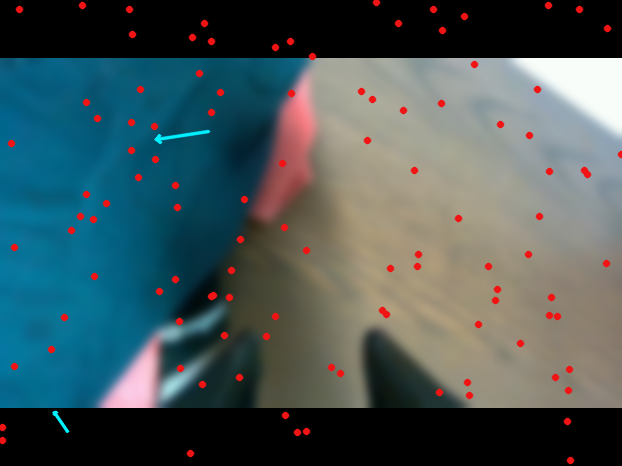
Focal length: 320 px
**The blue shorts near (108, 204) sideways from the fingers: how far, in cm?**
10.6 cm to the left.

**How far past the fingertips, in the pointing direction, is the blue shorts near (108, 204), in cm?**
8.1 cm.

